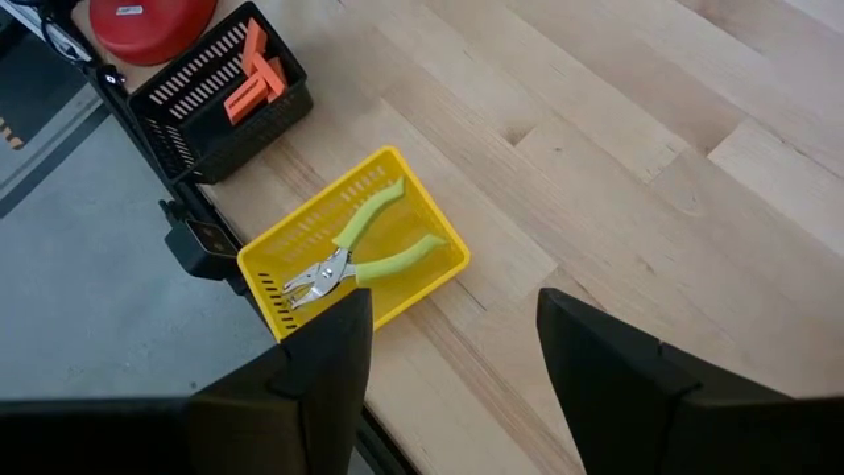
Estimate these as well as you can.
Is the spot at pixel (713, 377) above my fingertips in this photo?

No

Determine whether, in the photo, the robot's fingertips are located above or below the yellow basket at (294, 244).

Below

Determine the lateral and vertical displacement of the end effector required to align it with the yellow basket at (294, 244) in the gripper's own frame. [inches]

Left by 4.6 inches / down by 3.0 inches

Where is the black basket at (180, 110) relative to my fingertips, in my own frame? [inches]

Left by 10.0 inches / up by 0.9 inches / forward by 13.9 inches

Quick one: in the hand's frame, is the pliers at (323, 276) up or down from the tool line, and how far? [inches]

Down by 3.6 inches

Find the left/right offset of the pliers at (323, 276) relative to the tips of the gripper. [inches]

Left by 3.4 inches

